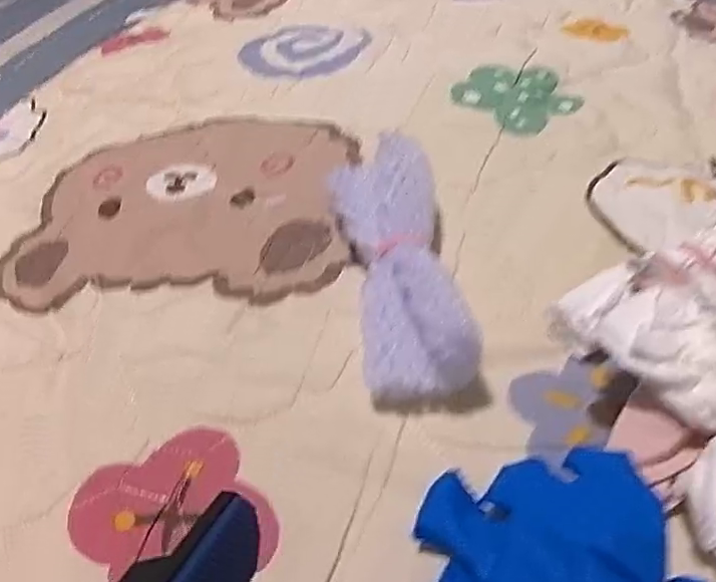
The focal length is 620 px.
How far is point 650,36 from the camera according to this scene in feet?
1.66

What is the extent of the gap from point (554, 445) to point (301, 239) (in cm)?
17.1

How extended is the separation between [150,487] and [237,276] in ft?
0.40

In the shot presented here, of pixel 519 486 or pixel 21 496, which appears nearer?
pixel 519 486

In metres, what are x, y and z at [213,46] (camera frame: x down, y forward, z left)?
(-0.223, 0.531, 0.142)

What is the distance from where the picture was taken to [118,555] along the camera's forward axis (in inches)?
7.74

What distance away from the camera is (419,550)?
19.6 centimetres

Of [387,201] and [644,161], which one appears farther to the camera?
[644,161]

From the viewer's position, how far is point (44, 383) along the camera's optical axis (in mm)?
262

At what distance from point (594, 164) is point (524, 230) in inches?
3.41

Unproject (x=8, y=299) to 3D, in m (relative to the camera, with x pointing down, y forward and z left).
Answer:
(0.002, 0.306, 0.198)

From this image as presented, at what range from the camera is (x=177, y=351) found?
10.80 inches

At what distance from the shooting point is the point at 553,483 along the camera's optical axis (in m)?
0.18

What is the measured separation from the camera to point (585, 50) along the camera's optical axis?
0.48m

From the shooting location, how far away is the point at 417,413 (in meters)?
0.24

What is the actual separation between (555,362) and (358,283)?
10.1 centimetres

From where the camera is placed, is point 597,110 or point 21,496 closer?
point 21,496

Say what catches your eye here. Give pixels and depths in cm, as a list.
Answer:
- blue crumpled bag (558, 574): 15.6 cm
